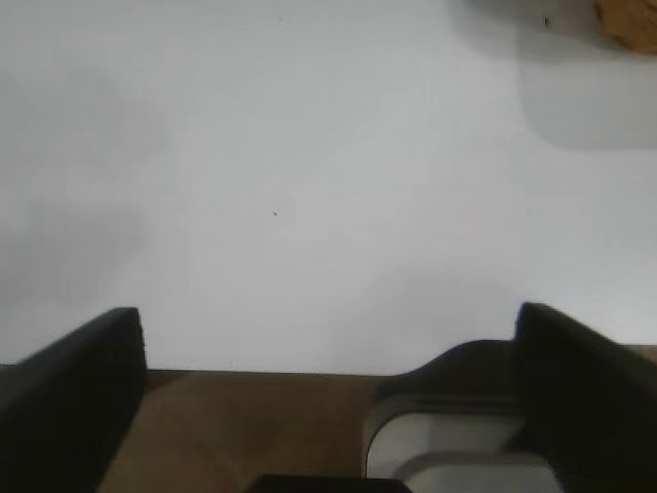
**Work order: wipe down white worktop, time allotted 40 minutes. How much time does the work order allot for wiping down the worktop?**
The work order allots 40 minutes for wiping down the worktop.

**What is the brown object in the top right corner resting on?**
The brown object is resting on the white surface.

**How far off is the point @ 628,23 from whoever took this picture?**
433 mm

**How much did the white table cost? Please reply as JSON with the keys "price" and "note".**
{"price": null, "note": "The photo can't show what the white table cost, so I can't tell."}

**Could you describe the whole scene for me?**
A mostly bare white surface fills the view, with a few tiny dark specks on it and part of a brown object at the top right. Below its edge there is a brown area and a pale, rounded item with dark parts around it. Dark, blurry gripper fingers poke in from the lower left and lower right.

